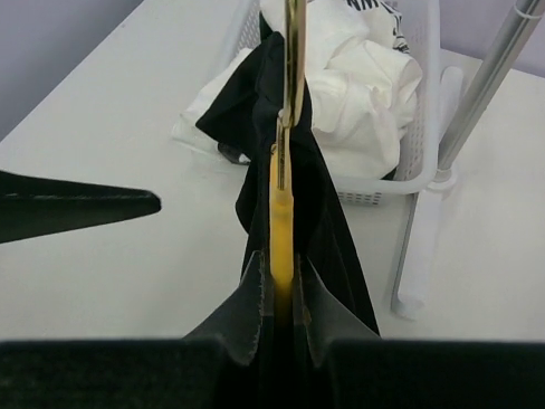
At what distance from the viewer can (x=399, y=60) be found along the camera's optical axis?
18.52 inches

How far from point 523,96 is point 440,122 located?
0.153 meters

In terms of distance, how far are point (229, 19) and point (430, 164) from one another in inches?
18.51

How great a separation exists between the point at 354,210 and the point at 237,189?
0.153 m

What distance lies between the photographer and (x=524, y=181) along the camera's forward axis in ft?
1.769

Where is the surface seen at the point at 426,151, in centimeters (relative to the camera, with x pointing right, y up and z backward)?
(16.3, 5.6, -45.8)

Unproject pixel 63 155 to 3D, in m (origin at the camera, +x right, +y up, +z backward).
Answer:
(-0.297, 0.069, -0.630)

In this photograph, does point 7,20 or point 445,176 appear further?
point 7,20

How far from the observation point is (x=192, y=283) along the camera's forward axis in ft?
1.692

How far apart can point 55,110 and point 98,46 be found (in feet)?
0.469

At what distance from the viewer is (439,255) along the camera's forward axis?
0.503 m

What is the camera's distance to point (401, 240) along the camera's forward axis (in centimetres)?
51.7

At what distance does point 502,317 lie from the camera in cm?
46.1

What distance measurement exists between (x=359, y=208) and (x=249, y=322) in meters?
0.470

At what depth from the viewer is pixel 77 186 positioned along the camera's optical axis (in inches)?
5.25

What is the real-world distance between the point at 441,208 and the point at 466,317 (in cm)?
13.6

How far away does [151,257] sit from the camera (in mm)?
538

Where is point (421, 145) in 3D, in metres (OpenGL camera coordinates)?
(0.163, 0.064, -0.471)

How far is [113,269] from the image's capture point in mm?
534

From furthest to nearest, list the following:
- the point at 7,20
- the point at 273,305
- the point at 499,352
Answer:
the point at 7,20, the point at 273,305, the point at 499,352

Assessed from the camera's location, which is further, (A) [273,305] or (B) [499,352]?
(A) [273,305]

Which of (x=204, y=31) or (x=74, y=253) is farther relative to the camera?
(x=204, y=31)

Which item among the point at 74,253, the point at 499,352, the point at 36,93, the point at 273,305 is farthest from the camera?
the point at 36,93
